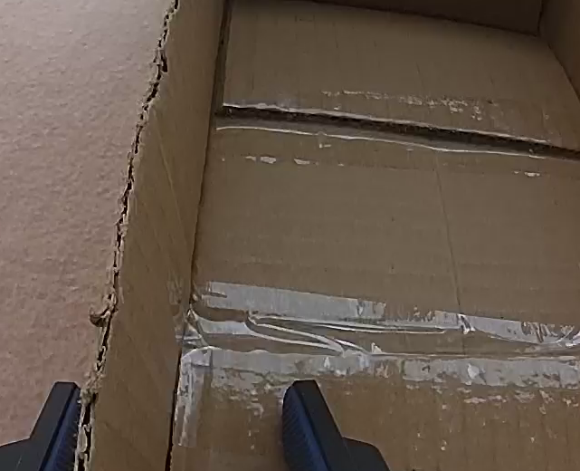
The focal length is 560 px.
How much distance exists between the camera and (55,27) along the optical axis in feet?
0.703

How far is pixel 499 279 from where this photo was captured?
0.527 feet

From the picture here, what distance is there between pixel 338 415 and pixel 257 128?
9.8 centimetres

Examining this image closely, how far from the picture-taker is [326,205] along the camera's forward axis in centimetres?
16.8

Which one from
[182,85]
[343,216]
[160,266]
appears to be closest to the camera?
[160,266]

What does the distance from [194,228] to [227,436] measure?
0.189ft

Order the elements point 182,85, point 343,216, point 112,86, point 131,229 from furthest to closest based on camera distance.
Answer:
point 112,86 > point 343,216 > point 182,85 > point 131,229

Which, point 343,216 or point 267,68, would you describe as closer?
point 343,216

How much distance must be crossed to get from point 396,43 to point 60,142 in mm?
139

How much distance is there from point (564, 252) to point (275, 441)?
114mm

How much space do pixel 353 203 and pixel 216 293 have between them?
0.052m

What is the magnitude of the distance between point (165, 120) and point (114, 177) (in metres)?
0.063

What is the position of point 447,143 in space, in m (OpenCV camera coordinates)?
(0.056, -0.032, 0.190)

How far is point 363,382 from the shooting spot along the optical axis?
136 mm

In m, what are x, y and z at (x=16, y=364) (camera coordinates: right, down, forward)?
(-0.071, 0.034, 0.132)

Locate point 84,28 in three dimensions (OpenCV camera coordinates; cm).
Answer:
(-8.5, -9.0, 21.5)

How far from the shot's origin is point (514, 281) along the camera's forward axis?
0.161m

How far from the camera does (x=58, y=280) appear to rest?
0.483ft

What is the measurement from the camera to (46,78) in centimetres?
19.5

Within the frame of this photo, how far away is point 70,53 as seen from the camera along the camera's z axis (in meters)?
0.204

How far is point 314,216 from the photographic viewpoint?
0.166 m

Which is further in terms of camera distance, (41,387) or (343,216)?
(343,216)

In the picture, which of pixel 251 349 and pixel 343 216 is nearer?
pixel 251 349
